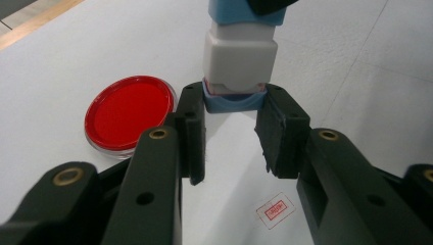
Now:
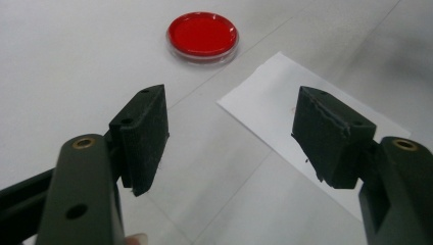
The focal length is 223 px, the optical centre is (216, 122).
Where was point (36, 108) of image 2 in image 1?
out of view
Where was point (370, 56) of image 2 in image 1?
[365, 86]
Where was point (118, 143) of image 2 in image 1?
on the gripper
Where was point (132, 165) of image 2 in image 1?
on the gripper
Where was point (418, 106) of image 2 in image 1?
out of view
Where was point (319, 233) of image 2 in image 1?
out of view
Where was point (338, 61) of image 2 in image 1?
[320, 105]
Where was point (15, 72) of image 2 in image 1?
out of view
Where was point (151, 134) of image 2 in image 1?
on the gripper
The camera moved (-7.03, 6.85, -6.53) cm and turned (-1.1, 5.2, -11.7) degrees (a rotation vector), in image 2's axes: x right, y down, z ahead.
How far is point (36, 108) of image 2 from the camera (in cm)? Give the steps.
Match in image 1: out of view, so can't triangulate
Estimated depth: about 19.2 cm
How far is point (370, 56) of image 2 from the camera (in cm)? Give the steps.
Match in image 1: (365, 86)
Lens distortion: small
Corrected for the turn = (365, 86) rotated by (1.1, -5.2, 11.7) degrees = (342, 111)
Parallax in y = 111 - 56 = 55 px
Pixels from centre = 111 - 122 = -11 px
Depth = (focal length * move down - pixels from centre * move ahead) / parallax = (223 * 6.85 - (-11) * (-6.53)) / 55 = (1527.55 - 71.83) / 55 = 1455.72 / 55 = 26.5 cm
